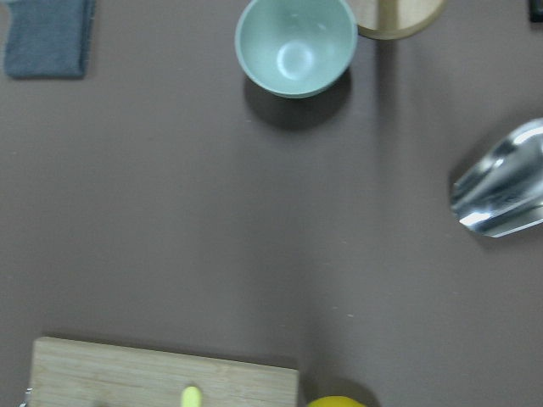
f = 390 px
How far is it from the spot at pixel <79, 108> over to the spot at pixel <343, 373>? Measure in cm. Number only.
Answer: 47.9
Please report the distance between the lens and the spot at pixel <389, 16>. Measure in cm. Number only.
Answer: 47.4
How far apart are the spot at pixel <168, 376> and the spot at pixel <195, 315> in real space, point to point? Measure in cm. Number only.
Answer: 7.3
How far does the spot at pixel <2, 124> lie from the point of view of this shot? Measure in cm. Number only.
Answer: 55.0
